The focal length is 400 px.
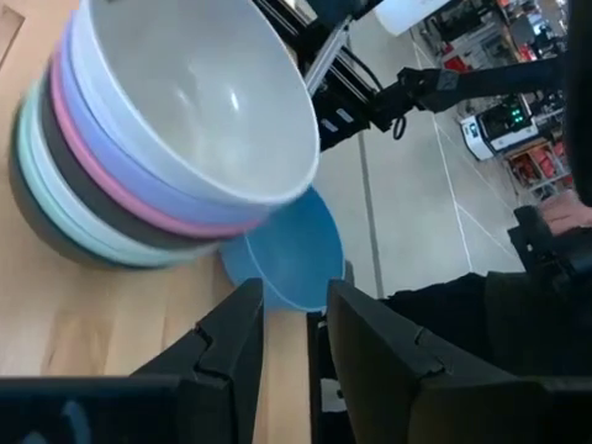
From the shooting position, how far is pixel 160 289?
13.17 inches

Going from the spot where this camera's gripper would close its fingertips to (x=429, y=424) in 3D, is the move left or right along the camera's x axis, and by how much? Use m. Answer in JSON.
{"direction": "right", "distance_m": 0.018}

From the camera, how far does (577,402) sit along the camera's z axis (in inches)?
1.46

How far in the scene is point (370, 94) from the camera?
2.800ft

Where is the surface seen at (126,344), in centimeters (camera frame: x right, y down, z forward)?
(-13.1, 9.5, 29.5)

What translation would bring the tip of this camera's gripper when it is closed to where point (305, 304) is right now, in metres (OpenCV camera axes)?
(0.008, 0.059, 0.278)

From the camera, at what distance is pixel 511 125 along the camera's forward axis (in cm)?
507.7

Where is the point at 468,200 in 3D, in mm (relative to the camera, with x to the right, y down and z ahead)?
(1824, -230, 4444)

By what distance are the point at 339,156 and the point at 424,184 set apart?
1337 millimetres

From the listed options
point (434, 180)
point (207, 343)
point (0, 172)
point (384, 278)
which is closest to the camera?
point (207, 343)

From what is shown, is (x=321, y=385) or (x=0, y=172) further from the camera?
(x=321, y=385)

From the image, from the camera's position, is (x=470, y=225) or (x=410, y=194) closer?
(x=410, y=194)

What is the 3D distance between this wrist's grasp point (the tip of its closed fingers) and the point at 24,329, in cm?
23.0

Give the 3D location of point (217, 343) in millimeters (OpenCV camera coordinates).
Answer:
(-13, 21, 67)

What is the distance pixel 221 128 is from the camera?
0.259m

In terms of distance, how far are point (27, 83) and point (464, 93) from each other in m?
0.712

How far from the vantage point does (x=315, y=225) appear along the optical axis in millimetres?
455

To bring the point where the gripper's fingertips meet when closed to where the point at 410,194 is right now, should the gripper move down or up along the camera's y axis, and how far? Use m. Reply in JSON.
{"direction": "up", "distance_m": 0.241}

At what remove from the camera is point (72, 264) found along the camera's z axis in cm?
28.3

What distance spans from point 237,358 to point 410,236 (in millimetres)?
3042

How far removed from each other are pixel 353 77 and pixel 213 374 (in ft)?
2.728

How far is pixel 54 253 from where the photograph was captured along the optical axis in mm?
277

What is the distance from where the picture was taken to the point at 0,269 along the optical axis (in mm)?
246

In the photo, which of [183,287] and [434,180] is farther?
[434,180]

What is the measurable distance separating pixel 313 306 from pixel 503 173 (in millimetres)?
5902

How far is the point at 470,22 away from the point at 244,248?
5.572 metres

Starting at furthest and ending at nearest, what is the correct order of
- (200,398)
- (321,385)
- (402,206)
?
1. (402,206)
2. (321,385)
3. (200,398)
